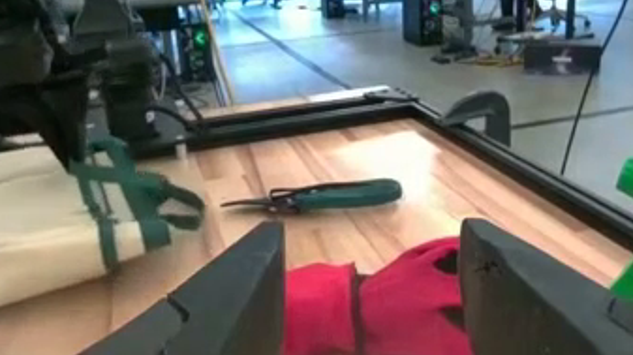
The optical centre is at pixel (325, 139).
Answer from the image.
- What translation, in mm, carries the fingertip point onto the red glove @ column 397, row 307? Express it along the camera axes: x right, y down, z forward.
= (34, 77, 240)
